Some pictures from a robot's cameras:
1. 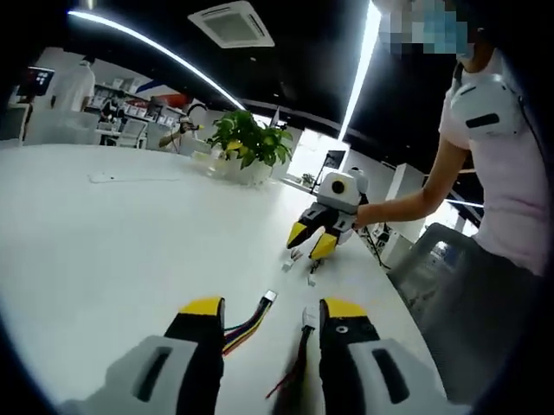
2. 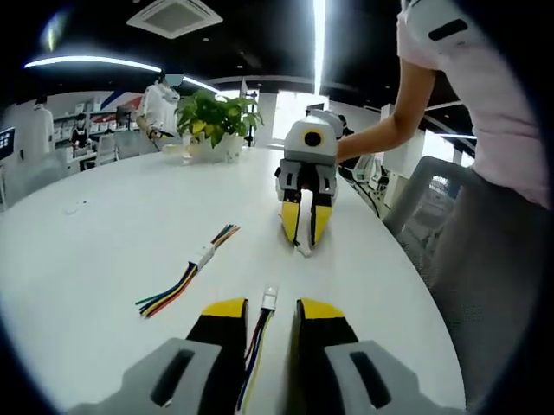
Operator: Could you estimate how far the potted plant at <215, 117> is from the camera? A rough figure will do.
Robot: 606 mm
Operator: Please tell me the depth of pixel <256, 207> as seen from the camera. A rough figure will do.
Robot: 304 mm
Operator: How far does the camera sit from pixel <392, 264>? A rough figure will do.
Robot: 189 mm
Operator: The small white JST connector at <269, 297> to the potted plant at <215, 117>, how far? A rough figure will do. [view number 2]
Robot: 686 mm
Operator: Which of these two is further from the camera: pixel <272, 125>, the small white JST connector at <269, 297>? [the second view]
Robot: pixel <272, 125>
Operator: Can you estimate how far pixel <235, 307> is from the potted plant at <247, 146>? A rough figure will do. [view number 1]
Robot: 661 mm
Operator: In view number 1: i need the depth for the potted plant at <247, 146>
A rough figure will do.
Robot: 686 mm
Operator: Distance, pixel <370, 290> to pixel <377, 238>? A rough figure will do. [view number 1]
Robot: 3954 mm
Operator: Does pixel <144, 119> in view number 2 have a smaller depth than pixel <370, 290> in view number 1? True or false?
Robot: false
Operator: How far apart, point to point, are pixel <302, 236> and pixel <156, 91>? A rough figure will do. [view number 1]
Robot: 6336 mm
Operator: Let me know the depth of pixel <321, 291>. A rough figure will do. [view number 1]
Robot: 194 mm
